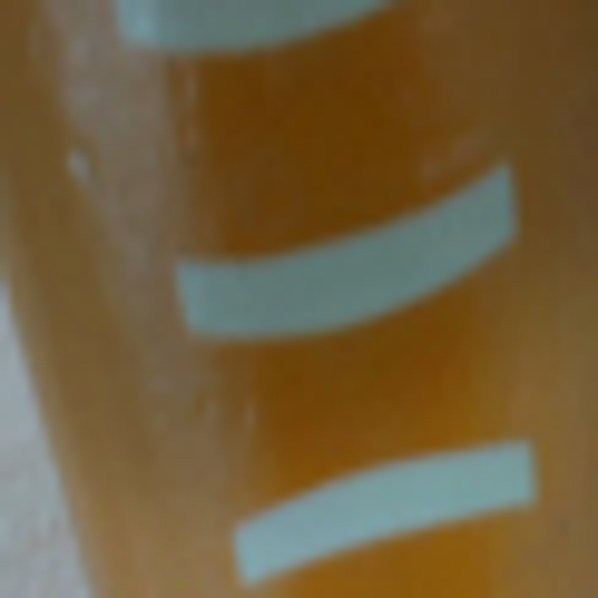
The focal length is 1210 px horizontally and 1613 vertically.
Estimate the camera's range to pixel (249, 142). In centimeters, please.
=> roughly 7.6 cm
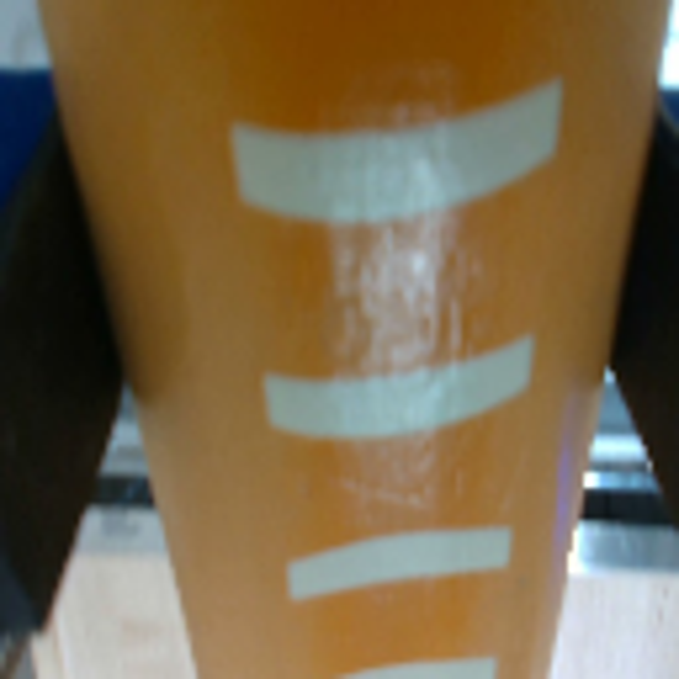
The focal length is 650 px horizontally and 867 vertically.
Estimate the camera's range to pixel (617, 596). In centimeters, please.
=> roughly 33.0 cm
